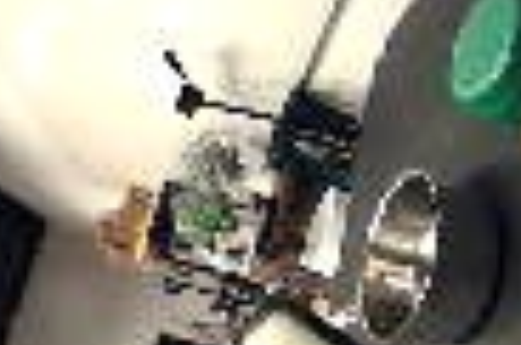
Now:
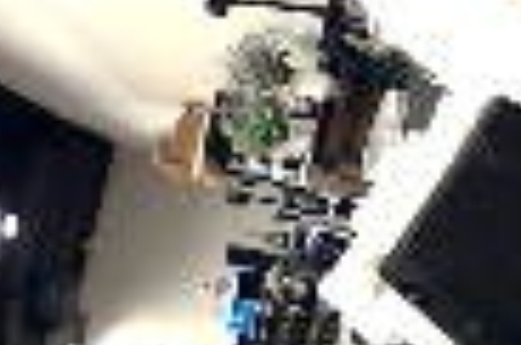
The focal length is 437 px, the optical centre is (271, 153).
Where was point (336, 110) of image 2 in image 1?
[281, 205]
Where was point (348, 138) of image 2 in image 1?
[291, 230]
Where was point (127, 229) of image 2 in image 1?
[53, 316]
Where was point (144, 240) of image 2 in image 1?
[70, 324]
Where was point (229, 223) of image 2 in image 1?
[163, 313]
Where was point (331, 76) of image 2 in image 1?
[278, 173]
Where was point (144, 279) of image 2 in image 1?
out of view
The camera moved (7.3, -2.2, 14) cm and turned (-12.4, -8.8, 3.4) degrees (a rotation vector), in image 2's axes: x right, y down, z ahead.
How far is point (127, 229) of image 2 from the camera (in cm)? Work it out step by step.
In image 1: (53, 316)
Lens distortion: too large to triangulate
Estimated depth ~ 668.2 cm
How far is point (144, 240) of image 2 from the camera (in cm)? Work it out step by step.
In image 1: (70, 324)
Lens distortion: too large to triangulate
Estimated depth ~ 661.8 cm
